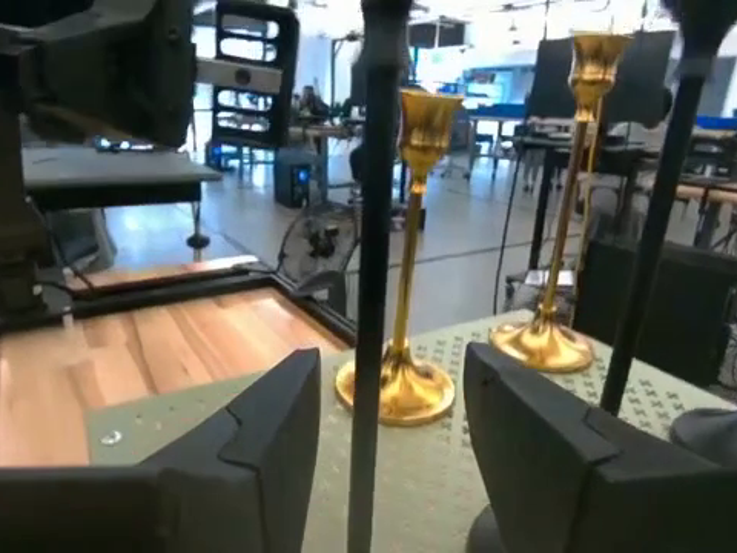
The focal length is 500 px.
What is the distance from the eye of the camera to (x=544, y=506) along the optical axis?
0.073 meters

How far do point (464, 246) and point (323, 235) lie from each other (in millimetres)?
1582

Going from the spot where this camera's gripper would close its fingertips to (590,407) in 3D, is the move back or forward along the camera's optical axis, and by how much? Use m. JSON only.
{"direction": "back", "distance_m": 0.033}

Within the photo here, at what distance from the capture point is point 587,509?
63 mm

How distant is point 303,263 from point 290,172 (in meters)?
2.316

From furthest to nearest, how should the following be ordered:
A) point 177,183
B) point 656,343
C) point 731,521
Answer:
point 656,343, point 177,183, point 731,521

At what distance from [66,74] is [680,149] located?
0.566 ft

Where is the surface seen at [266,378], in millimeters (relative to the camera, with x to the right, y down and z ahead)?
(-17, 17, 83)

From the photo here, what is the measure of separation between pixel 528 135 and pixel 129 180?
2.389 meters

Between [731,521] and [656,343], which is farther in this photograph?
[656,343]

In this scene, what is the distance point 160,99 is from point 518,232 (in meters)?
4.486

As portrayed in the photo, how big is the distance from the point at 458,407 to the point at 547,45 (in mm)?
2823

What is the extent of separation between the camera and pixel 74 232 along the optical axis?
86.35 inches

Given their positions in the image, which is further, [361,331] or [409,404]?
[409,404]

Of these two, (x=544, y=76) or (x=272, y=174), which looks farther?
(x=272, y=174)

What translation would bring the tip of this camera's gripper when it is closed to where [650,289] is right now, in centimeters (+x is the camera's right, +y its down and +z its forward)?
(7.1, -1.5, 2.9)

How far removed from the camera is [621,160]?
8.107ft

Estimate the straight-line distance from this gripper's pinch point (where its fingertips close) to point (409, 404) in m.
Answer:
0.157

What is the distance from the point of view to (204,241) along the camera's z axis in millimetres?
1310

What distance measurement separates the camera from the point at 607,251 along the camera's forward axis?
7.239ft

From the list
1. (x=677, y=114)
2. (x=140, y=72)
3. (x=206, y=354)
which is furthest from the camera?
(x=206, y=354)

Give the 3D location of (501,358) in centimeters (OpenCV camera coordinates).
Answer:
(2.6, 1.6, 9.8)

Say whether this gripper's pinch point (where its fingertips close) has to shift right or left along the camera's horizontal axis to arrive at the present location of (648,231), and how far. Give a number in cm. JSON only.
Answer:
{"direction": "right", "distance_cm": 6.9}

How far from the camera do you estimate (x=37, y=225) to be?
2.045 ft

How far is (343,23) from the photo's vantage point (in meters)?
4.920

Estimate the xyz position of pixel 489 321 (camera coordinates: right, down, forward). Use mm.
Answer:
(89, 34, 376)

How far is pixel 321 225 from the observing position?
9.291 ft
